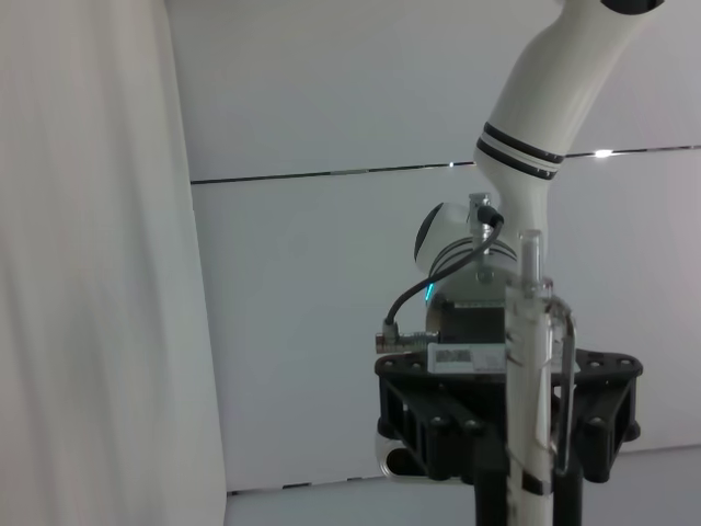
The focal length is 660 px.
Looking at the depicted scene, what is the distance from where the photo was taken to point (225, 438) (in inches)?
33.85

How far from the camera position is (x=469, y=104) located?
769mm

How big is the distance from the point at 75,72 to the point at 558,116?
26.9cm

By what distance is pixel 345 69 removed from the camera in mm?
746

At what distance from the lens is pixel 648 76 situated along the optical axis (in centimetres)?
80.4

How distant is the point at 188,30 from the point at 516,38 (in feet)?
1.170

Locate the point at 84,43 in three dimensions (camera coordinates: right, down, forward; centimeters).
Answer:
(-16.3, -13.2, 39.9)

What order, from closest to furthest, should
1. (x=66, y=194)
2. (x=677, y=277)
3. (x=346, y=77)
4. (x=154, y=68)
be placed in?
(x=66, y=194), (x=154, y=68), (x=346, y=77), (x=677, y=277)

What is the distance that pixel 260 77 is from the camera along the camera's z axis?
0.736 m

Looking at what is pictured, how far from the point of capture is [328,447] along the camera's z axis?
0.874m

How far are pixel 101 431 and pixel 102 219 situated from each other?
0.125 meters

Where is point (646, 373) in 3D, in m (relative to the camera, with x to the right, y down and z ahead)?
(0.381, 0.144, 0.884)

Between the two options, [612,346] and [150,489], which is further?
[612,346]

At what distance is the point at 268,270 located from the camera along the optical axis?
2.671ft

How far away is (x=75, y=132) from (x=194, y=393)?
36.6 cm

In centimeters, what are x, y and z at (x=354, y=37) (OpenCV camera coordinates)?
(-0.4, -25.1, 73.8)

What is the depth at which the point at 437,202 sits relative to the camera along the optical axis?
0.811 metres

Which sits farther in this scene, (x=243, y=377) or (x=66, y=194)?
(x=243, y=377)

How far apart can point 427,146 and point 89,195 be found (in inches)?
18.80

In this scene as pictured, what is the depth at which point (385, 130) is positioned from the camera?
777 mm

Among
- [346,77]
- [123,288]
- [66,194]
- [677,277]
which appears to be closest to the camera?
[66,194]

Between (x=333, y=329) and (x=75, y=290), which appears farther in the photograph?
(x=333, y=329)

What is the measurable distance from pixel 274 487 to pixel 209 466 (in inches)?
6.31
